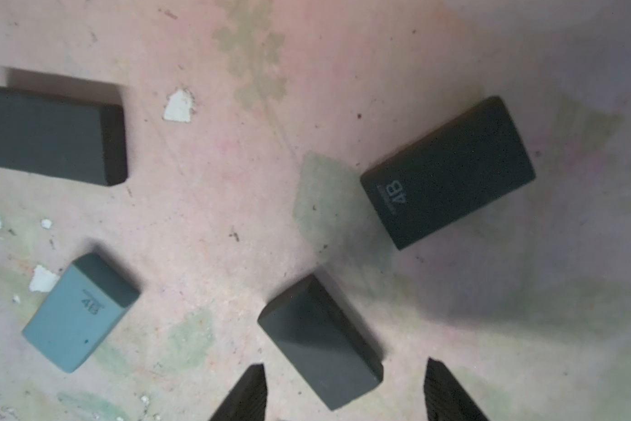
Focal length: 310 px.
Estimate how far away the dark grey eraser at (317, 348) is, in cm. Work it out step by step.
Actual size ≈ 2.6 cm
Opposite edges: (295, 367), (351, 320)
Apparent size = √((351 - 295)² + (367 - 320)²) = 73 px
Depth = focal length · actual size / apparent size = 310 · 2.6 / 73 = 11.0 cm
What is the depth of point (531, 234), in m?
0.100
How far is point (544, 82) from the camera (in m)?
0.088
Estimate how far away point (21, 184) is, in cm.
11.7
